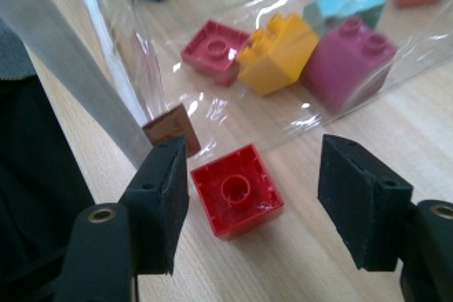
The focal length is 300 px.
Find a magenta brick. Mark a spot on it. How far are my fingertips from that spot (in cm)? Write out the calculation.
Where the fingertips would meet: at (251, 154), depth ≈ 11.2 cm
Magenta brick: at (347, 68), depth ≈ 14.2 cm
Ahead = object depth − fingertip depth = 14.2 − 11.2 = 3.0 cm
Right of the fingertips ≈ 4.8 cm
Down from the fingertips ≈ -3.9 cm
Total distance = √(ahead² + right² + down²) = √(3.0² + 4.8² + (-3.9)²) = 6.9 cm
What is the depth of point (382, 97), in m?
0.161
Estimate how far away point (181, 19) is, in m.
0.210
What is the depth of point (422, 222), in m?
0.063
